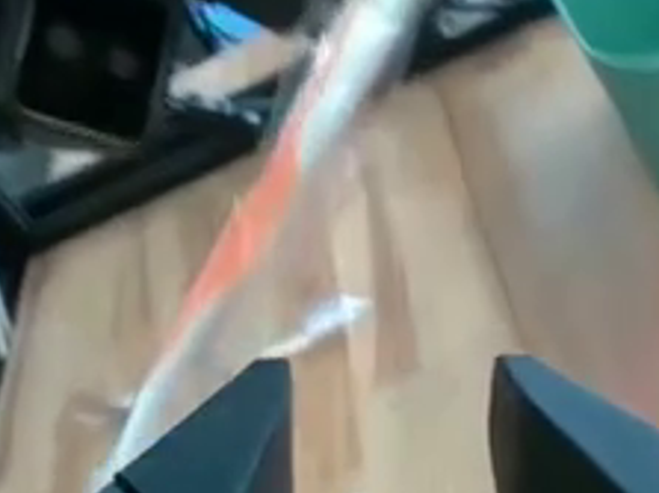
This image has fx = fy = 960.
I'm wondering how far pixel <459, 51> is from pixel <497, 39>. Use metres. Reply in plain English.
Answer:
Straight-line distance, pixel <497, 39> to pixel <459, 51>: 0.030 m.
I'm wondering how far pixel <243, 54> is from pixel <474, 7>. Use metres. Reply in plain English.
Answer:
Straight-line distance, pixel <474, 7> to pixel <243, 54>: 0.240 m.
I'm wondering how far pixel <66, 249> is from pixel <326, 488>. Use metres. Reply in plain English.
Answer:
Straight-line distance, pixel <326, 488> to pixel <66, 249>: 0.390 m.
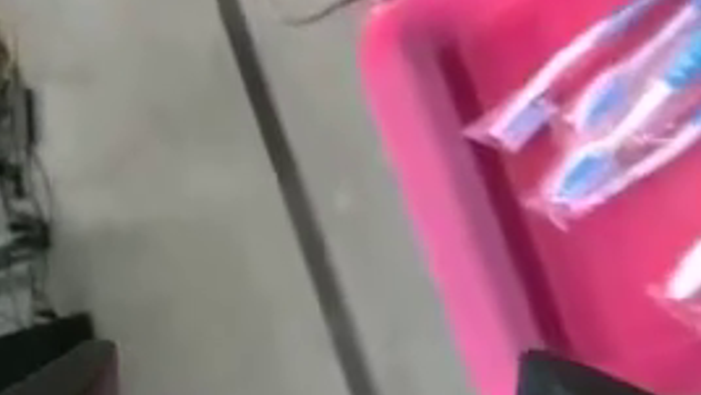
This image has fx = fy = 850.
I'm wondering how far pixel <145, 385> is from pixel <370, 82>. Use metres. Reply in plain English.
Answer:
Straight-line distance, pixel <370, 82> to pixel <145, 385>: 2.253 m.
I'm wondering how far pixel <545, 367> is from pixel <116, 299>. Use metres. Reply in plain English.
Answer:
Straight-line distance, pixel <116, 299> to pixel <545, 367>: 2.517 m.
I'm wondering how far pixel <432, 184> is from pixel <304, 100>. Use metres. Reply in plain English.
Answer:
Straight-line distance, pixel <304, 100> to pixel <432, 184>: 1.411 m.
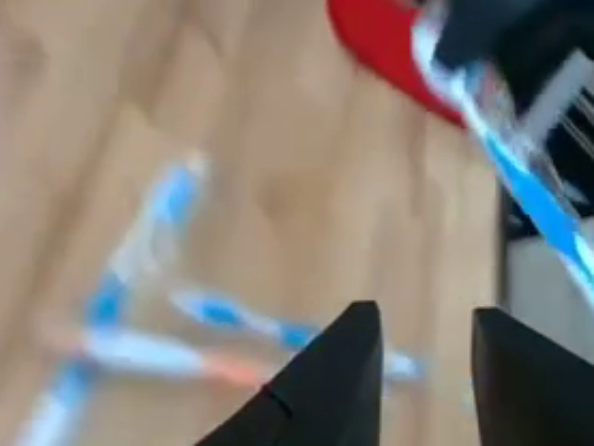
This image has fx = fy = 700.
I'm wondering how far pixel <236, 198> is from pixel <217, 166>. Use metres. Reply in plain English.
Answer:
Straight-line distance, pixel <217, 166> to pixel <236, 198>: 0.020 m.
I'm wondering how far pixel <502, 378> is from pixel <357, 318>. Use metres. Reply in plain English.
Answer:
Straight-line distance, pixel <357, 318> to pixel <502, 378>: 0.023 m.
I'm wondering how far pixel <483, 52> is from pixel <22, 322>. Use metres. Reply in plain English.
Answer:
Straight-line distance, pixel <22, 322> to pixel <483, 52>: 0.211 m.
